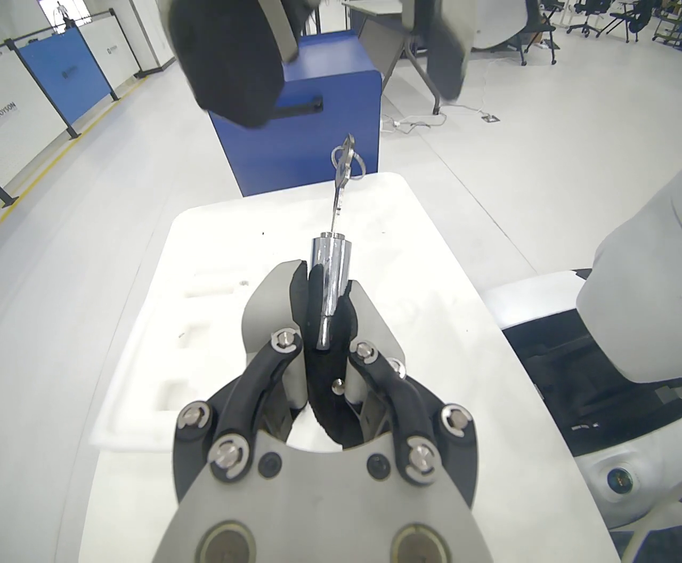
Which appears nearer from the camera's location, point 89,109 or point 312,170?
point 312,170

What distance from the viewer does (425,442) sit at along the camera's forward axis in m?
0.062

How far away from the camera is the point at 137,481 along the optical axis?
0.301 meters

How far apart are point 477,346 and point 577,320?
1.749ft

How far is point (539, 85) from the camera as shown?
238.4 centimetres

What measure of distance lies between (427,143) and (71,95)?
4.377m

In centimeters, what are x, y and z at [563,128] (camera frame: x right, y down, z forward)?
(189.4, -124.7, 187.4)

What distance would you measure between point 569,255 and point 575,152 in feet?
3.648

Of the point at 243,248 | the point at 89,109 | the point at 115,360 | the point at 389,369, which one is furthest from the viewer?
the point at 89,109

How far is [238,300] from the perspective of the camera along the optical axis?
423 millimetres

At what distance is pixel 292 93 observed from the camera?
55.4cm

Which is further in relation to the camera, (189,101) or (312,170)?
(189,101)

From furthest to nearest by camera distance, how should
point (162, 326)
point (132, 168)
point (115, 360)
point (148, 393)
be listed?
1. point (132, 168)
2. point (115, 360)
3. point (162, 326)
4. point (148, 393)

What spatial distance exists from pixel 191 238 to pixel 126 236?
1.423 m

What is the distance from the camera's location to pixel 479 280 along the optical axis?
3.741 feet

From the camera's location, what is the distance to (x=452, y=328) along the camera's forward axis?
38.4 cm

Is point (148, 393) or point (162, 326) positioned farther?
point (162, 326)

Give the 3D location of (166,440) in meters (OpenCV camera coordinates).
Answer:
(-0.193, 0.187, 0.295)

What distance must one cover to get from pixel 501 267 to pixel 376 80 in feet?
3.333

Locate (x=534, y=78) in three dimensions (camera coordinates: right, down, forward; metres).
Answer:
(2.244, -2.226, 2.512)

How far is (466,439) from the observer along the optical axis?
65 millimetres

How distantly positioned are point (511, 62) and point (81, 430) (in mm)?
5004

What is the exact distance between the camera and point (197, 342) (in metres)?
0.386
